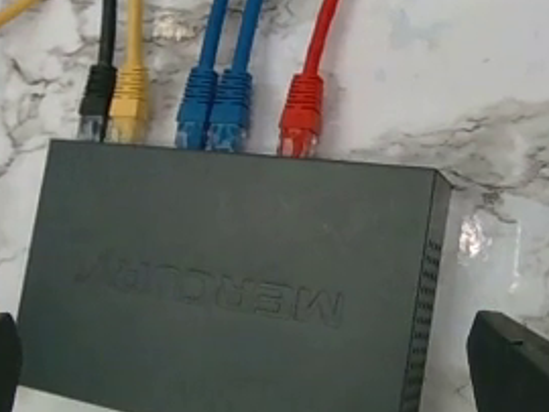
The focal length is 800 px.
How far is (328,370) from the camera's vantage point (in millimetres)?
258

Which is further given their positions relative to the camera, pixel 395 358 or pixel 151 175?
pixel 151 175

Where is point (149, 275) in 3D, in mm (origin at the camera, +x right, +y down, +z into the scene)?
(-46, 25, 291)

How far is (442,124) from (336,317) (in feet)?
0.259

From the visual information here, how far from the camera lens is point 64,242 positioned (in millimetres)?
309

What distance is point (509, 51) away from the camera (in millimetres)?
277

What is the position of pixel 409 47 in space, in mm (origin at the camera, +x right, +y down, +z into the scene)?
(49, -57, 292)

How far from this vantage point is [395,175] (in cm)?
26.0

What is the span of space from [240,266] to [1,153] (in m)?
0.150

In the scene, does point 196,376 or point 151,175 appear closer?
point 196,376

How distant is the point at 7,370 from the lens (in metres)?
0.143

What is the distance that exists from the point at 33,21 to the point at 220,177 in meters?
0.145

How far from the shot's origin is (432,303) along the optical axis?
26.7cm

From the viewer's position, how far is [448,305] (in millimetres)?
271

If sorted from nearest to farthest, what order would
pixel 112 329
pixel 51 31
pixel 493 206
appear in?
pixel 493 206
pixel 112 329
pixel 51 31

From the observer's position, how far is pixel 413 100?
0.945 ft

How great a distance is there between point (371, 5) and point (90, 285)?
149 millimetres

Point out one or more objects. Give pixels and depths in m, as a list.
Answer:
- switch (226,295): 0.277 m
